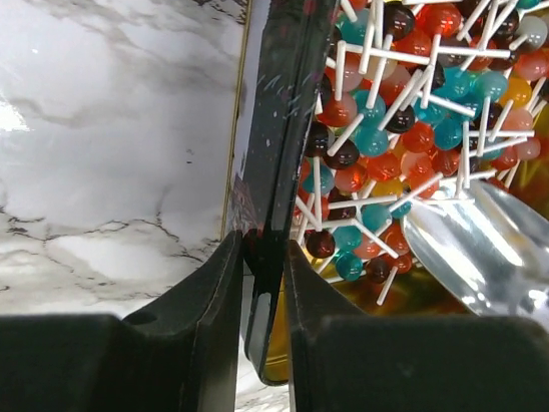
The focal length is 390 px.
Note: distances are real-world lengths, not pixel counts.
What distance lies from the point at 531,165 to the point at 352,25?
0.140m

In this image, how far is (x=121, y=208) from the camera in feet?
0.494

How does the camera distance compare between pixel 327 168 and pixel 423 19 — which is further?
pixel 327 168

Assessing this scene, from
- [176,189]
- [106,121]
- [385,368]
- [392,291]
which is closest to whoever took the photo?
[385,368]

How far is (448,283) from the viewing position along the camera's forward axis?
0.192 metres

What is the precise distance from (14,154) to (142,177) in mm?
41

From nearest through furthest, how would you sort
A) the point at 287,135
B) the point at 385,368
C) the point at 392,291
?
the point at 385,368, the point at 287,135, the point at 392,291

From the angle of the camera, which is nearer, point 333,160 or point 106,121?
point 106,121

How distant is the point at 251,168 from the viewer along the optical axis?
0.135 m

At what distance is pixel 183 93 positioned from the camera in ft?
0.448

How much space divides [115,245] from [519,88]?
0.615ft

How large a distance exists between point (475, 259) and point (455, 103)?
0.258 feet

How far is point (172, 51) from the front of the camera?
0.128 metres

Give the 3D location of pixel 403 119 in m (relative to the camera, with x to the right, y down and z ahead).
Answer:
(0.052, -0.035, 0.157)

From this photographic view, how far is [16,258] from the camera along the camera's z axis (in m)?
0.145

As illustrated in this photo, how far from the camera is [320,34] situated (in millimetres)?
99

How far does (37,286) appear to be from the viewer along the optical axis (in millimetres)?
155

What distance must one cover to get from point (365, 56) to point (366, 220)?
0.075 m

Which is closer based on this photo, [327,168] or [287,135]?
[287,135]

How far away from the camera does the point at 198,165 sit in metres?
0.153

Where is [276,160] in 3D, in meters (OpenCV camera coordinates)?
(0.000, -0.013, 0.116)

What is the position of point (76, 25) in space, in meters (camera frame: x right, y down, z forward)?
(-0.058, -0.053, 0.114)
